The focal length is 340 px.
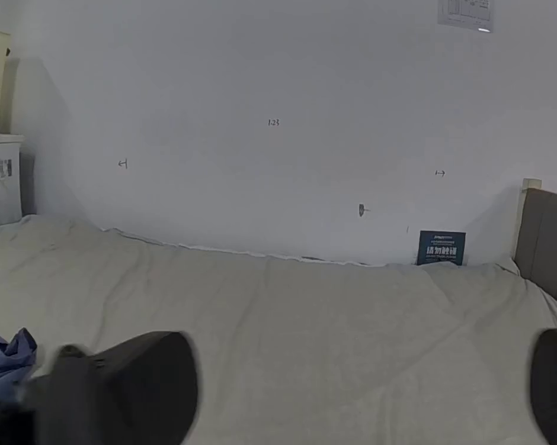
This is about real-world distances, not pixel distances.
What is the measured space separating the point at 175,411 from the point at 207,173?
4.032 feet

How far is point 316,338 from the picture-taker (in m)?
0.67

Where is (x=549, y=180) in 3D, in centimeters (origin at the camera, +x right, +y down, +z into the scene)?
(103.5, -13.6, 99.6)

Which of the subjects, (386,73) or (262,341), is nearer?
(262,341)

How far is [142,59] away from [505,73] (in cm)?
144.6

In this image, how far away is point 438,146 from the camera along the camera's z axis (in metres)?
1.07

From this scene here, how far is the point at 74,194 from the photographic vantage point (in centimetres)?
144.5

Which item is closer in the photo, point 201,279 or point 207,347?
point 207,347

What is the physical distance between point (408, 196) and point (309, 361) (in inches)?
30.03

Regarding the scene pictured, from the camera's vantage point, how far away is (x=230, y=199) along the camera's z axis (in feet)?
4.16

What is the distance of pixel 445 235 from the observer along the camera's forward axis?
1132mm

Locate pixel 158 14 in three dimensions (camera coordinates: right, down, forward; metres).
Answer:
(-0.549, -0.816, 1.182)

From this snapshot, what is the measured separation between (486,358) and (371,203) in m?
0.72

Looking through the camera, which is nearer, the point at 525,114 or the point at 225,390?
the point at 225,390

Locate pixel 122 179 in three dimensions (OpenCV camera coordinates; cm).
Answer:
(-67.1, -16.2, 136.0)

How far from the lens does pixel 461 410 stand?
1.394 ft

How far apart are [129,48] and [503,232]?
170.5 centimetres

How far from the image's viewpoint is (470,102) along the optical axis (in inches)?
39.73

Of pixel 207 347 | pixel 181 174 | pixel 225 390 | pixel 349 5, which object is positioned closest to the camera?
pixel 225 390

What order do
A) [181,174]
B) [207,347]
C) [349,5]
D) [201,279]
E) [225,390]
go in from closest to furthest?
[225,390]
[207,347]
[201,279]
[349,5]
[181,174]

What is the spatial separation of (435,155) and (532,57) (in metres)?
0.58

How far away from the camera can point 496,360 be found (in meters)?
0.52

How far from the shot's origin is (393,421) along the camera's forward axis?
0.43 metres
